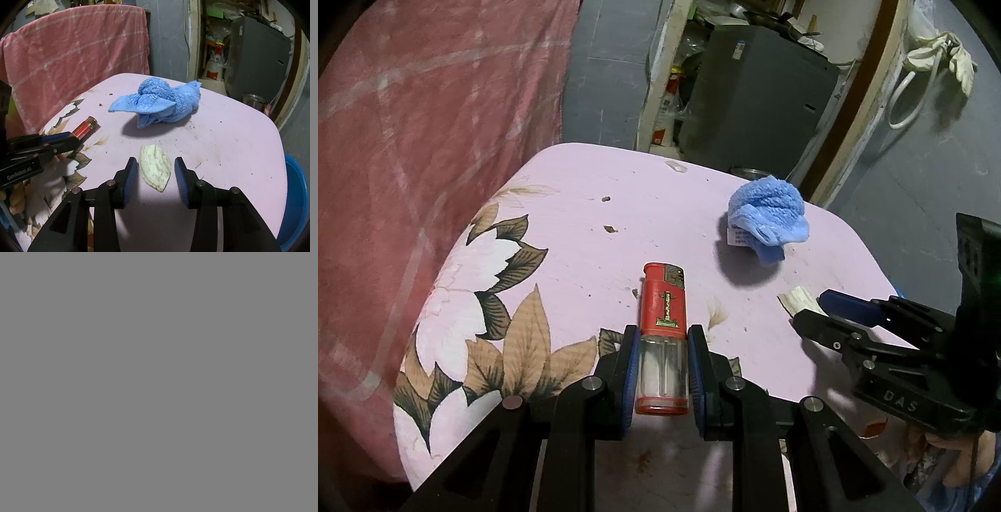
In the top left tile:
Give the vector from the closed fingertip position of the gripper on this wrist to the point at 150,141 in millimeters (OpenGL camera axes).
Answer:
(-5, 20, -21)

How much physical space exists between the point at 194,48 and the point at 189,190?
0.661 metres

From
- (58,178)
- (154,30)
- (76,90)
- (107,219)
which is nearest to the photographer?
(107,219)

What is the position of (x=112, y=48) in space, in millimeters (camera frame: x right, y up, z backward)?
(-142, 277, -320)

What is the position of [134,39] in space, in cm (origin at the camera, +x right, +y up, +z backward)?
(-8.3, 37.8, -39.5)

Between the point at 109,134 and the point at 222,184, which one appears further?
the point at 109,134

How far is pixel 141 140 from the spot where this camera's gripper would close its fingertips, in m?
0.036

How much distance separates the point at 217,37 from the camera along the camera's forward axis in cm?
108.1

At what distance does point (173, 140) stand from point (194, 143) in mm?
27

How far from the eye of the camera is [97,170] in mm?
124

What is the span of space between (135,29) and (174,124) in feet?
1.572

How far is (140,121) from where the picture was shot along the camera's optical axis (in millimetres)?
143

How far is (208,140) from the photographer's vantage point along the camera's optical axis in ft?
0.475

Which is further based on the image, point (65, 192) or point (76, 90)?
point (76, 90)

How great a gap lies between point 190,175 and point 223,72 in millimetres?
1607

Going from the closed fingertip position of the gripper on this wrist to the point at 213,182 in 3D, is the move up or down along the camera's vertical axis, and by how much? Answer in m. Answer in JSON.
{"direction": "down", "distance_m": 0.021}

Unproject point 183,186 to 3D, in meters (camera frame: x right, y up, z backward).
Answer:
(0.023, -0.045, -0.085)

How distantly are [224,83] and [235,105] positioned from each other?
53.29 inches

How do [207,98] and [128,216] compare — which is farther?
[207,98]

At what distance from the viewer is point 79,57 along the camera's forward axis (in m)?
0.233

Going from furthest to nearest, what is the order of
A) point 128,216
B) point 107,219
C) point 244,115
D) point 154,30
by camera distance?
1. point 154,30
2. point 244,115
3. point 128,216
4. point 107,219

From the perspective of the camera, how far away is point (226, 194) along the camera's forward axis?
0.064m

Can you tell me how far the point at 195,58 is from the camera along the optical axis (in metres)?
0.538

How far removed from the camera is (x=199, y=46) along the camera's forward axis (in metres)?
0.510

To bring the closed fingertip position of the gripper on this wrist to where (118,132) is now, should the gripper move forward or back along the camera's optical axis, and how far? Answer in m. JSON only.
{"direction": "forward", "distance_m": 0.035}

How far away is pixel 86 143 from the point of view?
0.498 feet

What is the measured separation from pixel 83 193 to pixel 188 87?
0.595ft
